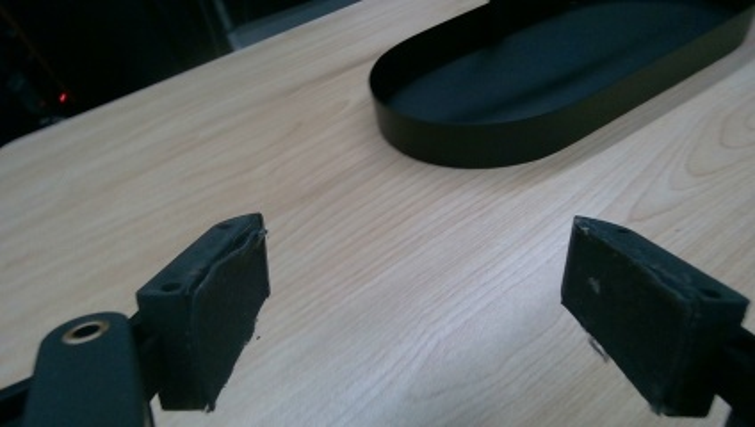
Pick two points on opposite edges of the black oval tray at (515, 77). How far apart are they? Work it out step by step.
Actual size: about 19.4 cm
Edge pixels: (371, 83), (675, 83)
Apparent size = 675 - 371 = 304 px
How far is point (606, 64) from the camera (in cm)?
27.6
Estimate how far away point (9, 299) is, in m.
0.223
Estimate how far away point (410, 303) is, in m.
0.169
